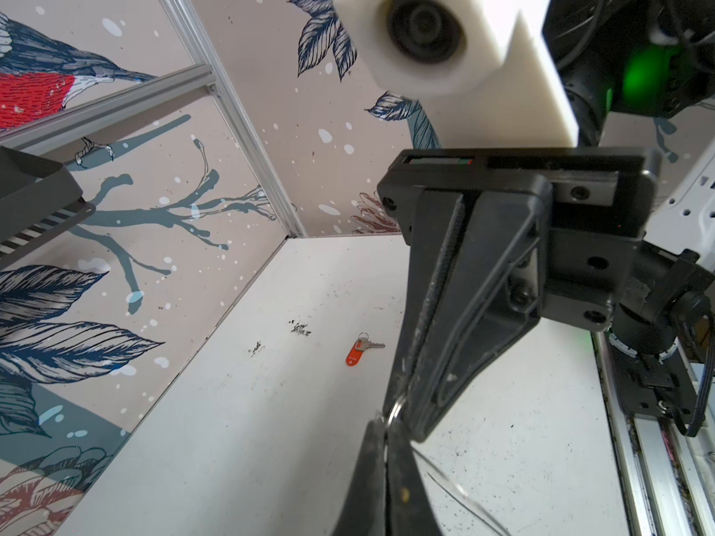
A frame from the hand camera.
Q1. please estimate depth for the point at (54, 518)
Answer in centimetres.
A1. 51.3 centimetres

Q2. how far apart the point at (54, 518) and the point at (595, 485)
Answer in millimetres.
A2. 757 millimetres

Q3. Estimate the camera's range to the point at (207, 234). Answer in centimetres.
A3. 73.3 centimetres

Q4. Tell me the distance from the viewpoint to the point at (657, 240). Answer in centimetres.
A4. 28.2 centimetres

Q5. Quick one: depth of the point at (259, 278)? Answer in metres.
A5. 0.798 metres

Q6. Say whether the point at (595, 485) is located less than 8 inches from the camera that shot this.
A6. no

